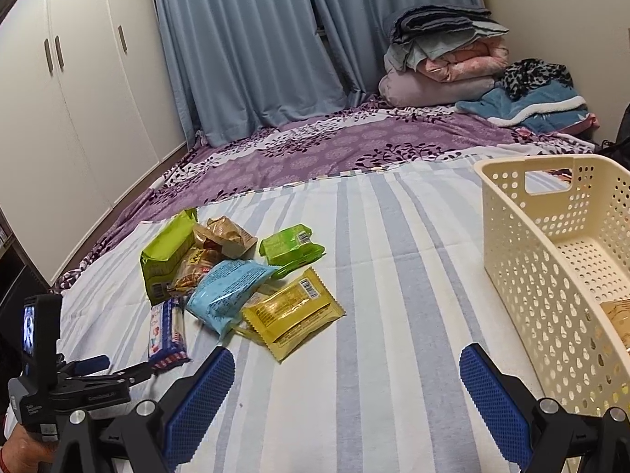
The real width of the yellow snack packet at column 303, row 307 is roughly 1.9 inches.
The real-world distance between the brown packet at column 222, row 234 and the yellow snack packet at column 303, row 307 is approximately 5.9 inches.
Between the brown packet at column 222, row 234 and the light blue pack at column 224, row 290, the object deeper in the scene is the brown packet.
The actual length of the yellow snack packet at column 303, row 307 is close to 3.0 inches.
